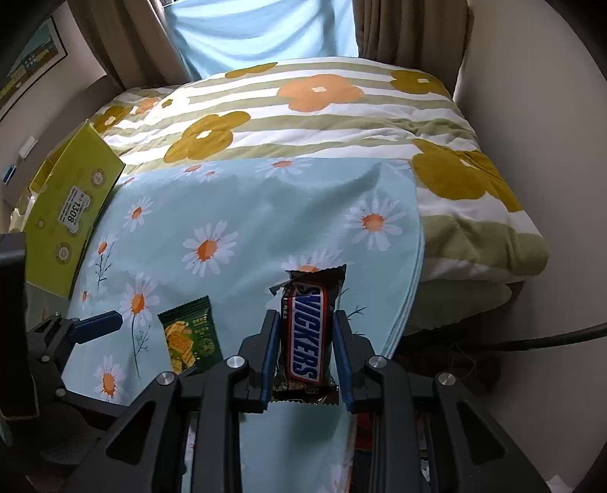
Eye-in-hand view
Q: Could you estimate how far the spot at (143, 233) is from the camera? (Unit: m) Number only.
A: 0.229
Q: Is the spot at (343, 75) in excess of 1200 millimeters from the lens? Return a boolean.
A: false
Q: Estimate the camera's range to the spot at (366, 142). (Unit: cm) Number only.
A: 47.5
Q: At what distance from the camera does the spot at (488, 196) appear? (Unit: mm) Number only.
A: 299
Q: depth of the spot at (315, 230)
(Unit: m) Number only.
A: 0.196
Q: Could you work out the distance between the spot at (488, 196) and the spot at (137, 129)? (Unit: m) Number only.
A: 1.316
